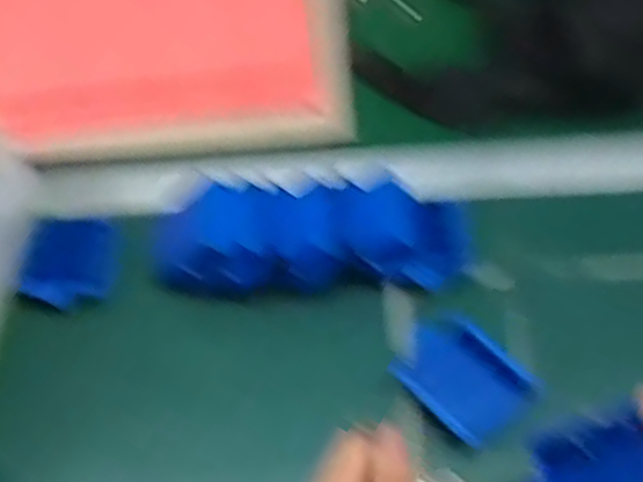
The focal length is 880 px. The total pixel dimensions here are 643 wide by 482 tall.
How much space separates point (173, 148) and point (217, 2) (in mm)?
277

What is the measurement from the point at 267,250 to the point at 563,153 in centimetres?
25.8

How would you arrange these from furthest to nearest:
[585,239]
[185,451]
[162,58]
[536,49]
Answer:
1. [162,58]
2. [536,49]
3. [585,239]
4. [185,451]

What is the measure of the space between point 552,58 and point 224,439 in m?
0.396

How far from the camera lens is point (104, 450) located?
58.0cm

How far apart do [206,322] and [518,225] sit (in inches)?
9.38

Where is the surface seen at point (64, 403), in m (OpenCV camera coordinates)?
(-0.173, 0.109, 0.591)

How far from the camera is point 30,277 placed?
64.1 cm

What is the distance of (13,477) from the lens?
0.562 m

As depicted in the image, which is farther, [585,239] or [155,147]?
[155,147]

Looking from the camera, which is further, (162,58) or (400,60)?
(162,58)

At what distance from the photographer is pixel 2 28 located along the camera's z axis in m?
0.971

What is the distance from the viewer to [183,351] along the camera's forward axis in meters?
0.613

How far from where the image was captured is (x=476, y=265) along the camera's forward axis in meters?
0.636

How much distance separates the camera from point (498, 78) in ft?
2.378

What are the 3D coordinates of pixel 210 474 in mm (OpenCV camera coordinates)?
(-73, 153, 579)

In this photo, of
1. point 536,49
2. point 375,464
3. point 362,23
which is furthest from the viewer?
point 362,23

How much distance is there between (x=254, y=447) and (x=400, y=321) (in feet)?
0.431

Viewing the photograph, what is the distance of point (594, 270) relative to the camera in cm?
63.2

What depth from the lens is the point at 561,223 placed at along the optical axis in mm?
654

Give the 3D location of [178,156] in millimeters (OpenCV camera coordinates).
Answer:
(-116, -68, 716)

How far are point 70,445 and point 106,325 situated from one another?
0.291ft

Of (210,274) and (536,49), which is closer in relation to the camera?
(210,274)
